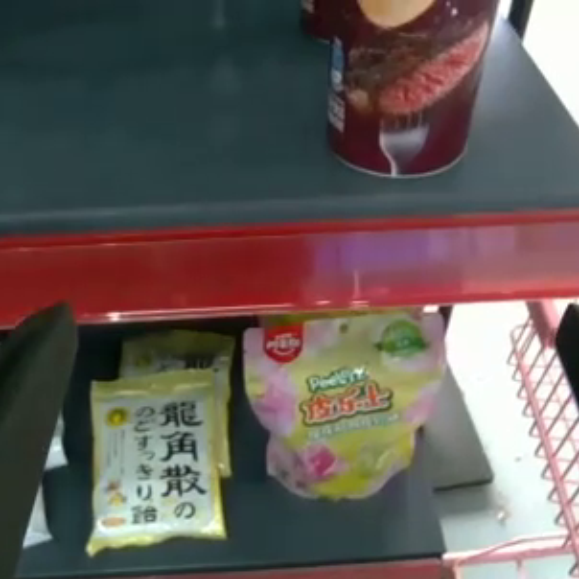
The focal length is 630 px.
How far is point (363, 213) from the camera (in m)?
0.267
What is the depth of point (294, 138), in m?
0.301
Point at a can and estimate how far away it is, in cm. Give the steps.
Location: (407, 54)
Edges: (330, 88), (476, 88)
Apparent size = 476 - 330 = 146 px
Real size: about 5.9 cm
Distance from the camera = focal length * real size / apparent size = 630 * 5.9 / 146 = 25.5 cm
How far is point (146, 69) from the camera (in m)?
0.359
